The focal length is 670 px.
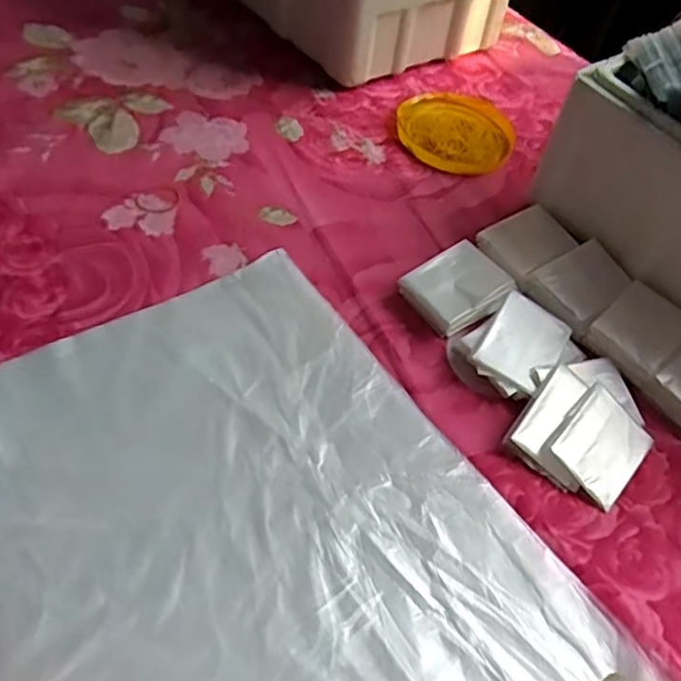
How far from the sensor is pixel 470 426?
1.697 ft

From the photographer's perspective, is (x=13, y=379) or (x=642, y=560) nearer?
(x=642, y=560)

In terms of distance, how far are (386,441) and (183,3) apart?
2.273 feet

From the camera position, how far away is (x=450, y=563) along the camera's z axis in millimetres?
446

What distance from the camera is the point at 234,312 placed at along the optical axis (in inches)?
22.40

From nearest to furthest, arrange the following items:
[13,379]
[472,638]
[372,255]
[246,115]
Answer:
1. [472,638]
2. [13,379]
3. [372,255]
4. [246,115]

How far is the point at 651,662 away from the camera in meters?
0.408

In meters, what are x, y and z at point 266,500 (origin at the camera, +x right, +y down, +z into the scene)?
(-0.049, 0.108, 0.465)

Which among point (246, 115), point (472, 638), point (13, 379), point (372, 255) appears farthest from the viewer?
point (246, 115)

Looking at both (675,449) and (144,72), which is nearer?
(675,449)

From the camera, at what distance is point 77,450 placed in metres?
0.475

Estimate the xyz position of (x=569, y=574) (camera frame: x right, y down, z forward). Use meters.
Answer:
(0.154, 0.158, 0.445)

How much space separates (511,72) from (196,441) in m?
0.637

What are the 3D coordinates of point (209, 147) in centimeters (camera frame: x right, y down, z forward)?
(-13.5, -20.0, 71.2)

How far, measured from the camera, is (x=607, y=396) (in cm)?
52.3

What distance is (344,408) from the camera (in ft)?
1.683

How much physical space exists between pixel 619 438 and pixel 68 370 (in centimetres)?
41.9

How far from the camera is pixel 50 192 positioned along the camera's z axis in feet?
2.087

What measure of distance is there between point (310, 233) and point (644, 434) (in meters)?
0.345

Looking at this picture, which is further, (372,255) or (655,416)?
(372,255)

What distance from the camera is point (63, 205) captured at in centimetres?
62.8

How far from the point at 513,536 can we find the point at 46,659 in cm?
29.1

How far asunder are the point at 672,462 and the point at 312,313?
1.031 ft
